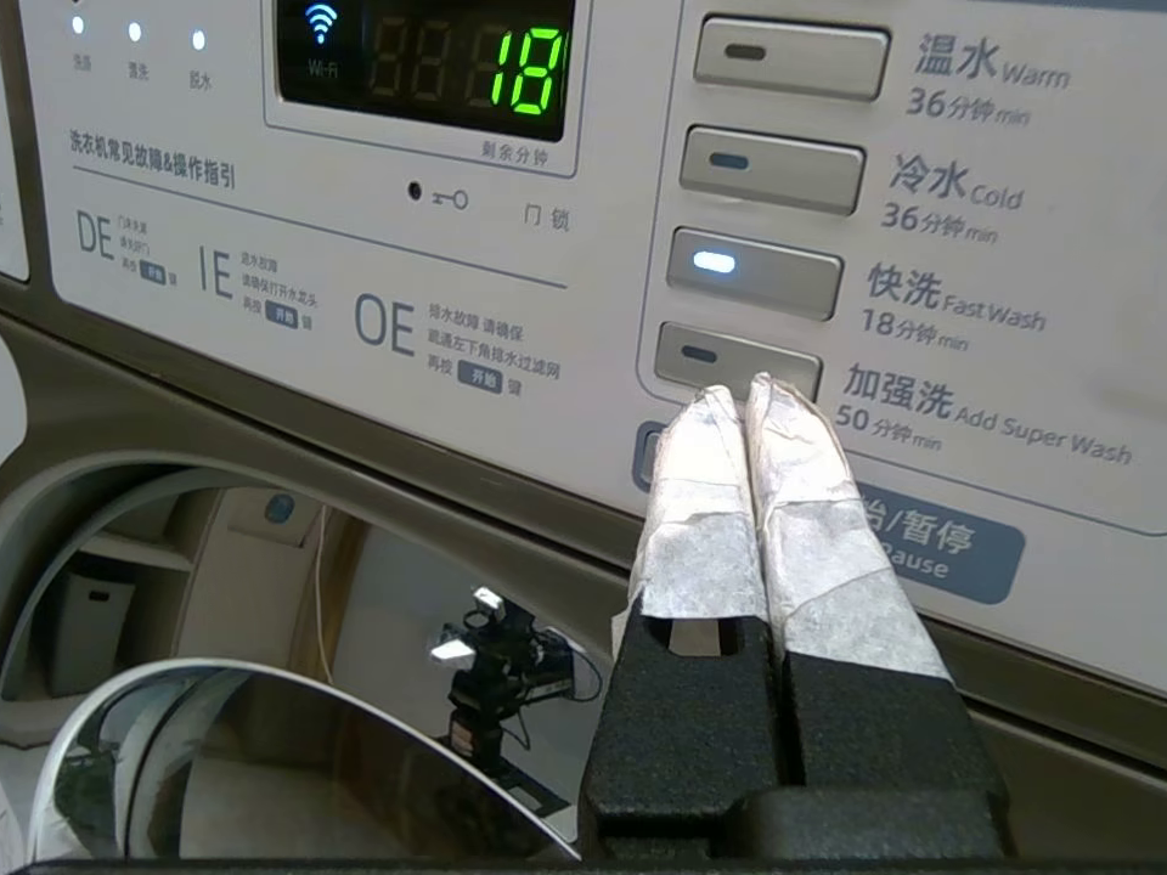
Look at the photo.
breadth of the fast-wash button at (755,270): 11 mm
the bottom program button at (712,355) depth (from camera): 154 mm
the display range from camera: 154 mm
